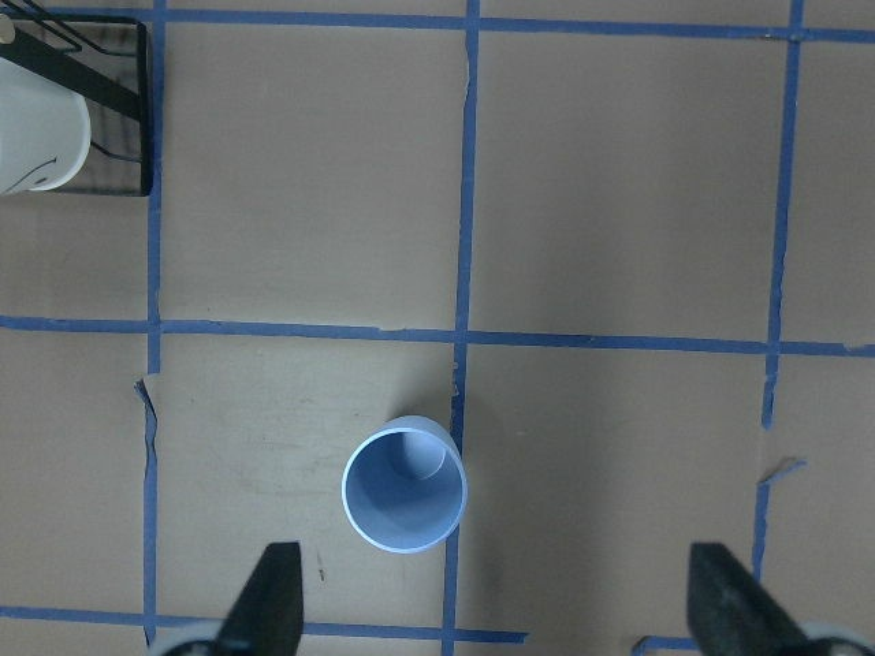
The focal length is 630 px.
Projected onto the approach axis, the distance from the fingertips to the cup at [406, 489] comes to 31.4 centimetres.
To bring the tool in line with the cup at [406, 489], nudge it left.
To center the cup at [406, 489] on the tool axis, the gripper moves 4.1 centimetres left and 10.0 centimetres down.
